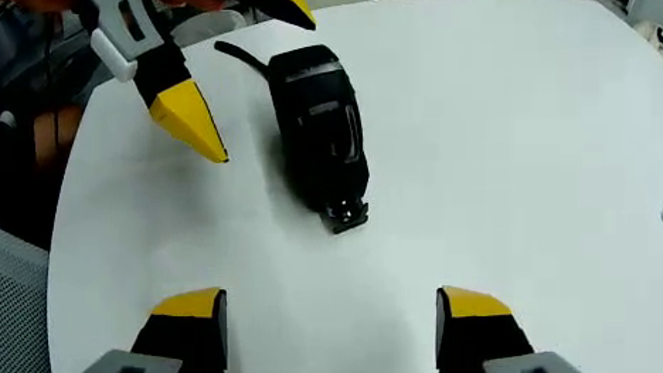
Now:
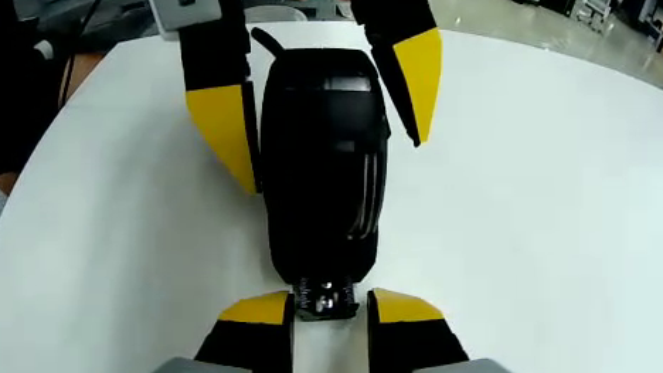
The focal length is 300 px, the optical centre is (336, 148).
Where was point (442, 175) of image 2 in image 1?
[404, 119]
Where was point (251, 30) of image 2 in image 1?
[212, 44]
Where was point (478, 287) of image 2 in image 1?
[453, 189]
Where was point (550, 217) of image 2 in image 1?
[496, 129]
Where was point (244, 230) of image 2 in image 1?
[276, 198]
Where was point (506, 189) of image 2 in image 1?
[455, 117]
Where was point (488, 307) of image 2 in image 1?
[465, 200]
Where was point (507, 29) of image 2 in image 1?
out of view
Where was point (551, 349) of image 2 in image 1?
[526, 222]
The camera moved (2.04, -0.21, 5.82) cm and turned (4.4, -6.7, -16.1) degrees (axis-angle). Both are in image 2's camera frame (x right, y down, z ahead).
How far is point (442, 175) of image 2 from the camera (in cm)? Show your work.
Match in image 1: (404, 119)
Lens distortion: small
With the camera's turn undone = (404, 119) rotated by (-4.4, 6.7, 16.1) degrees = (444, 167)
Disparity in y = 167 - 175 = -8 px, too small to triangulate
Depth by eye ≈ 18.2 cm
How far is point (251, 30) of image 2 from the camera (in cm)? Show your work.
Match in image 1: (212, 44)
Lens distortion: too large to triangulate
Depth by eye ≈ 30.9 cm
